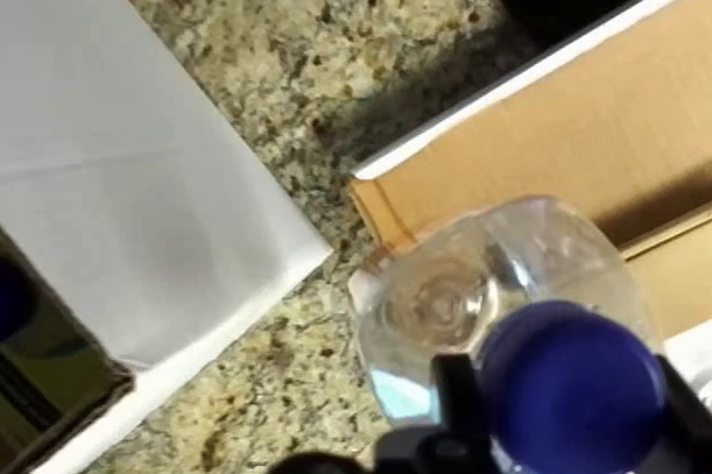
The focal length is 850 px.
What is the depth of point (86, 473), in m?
0.558
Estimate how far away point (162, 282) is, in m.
0.297
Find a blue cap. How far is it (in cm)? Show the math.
Position in the image: (571, 374)
Edges: (480, 352), (657, 440)
Apparent span = sqrt((657 - 480)^2 + (440 - 352)^2) = 198 px
Physical span: about 3.4 cm
Distance from the camera = focal length * physical span / apparent span = 850 * 3.4 / 198 = 14.6 cm
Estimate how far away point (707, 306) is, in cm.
45.1
